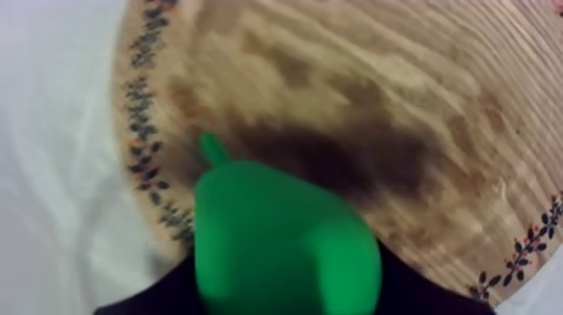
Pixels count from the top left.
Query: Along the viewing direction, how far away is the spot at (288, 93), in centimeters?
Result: 18.7 centimeters
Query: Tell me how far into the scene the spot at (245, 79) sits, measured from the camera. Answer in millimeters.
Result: 189 millimeters
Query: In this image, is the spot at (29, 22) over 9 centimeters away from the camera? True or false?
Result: true
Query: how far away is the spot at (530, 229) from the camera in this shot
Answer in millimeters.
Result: 170 millimeters
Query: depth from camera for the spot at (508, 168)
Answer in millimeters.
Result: 169 millimeters
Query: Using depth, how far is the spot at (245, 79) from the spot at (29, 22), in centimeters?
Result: 23.5 centimeters
